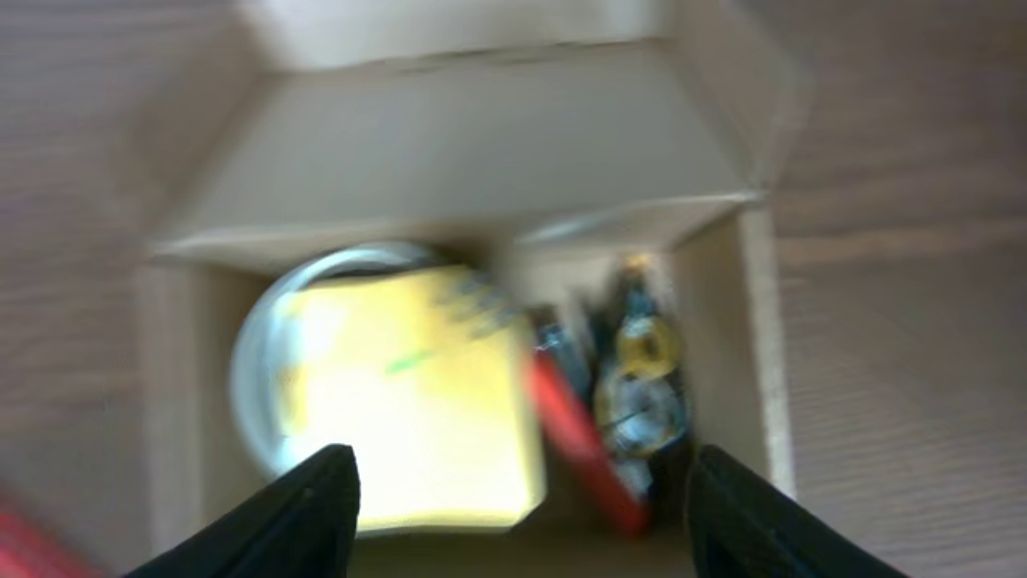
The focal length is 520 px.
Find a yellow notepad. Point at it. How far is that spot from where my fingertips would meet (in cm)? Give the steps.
Where the fingertips would meet: pixel (513, 474), depth ≈ 9.5 cm
Yellow notepad: pixel (405, 387), depth ≈ 16.2 cm
Ahead = object depth - fingertip depth = 16.2 - 9.5 = 6.7 cm
Right of the fingertips ≈ -3.4 cm
Down from the fingertips ≈ -0.3 cm
Straight-line distance = sqrt(ahead^2 + right^2 + down^2) = sqrt(6.7^2 + (-3.4)^2 + (-0.3)^2) = 7.5 cm
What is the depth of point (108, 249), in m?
0.269
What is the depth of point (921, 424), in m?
0.252
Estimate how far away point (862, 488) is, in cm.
25.1
